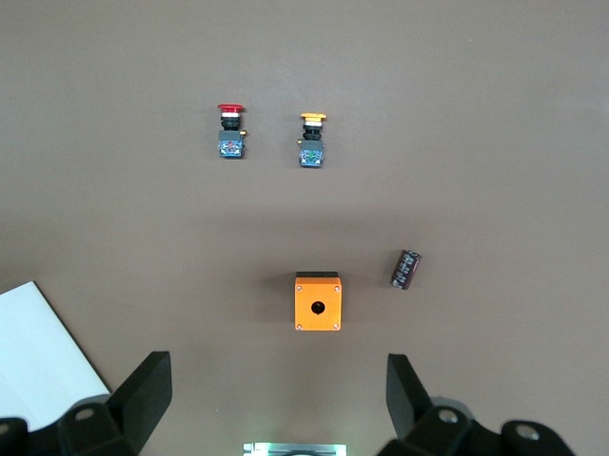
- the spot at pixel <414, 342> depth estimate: 659 mm
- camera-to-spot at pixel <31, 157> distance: 586 mm
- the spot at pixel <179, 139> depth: 580 mm
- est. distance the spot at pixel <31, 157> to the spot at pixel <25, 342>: 292 mm
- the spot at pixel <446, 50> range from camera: 553 mm
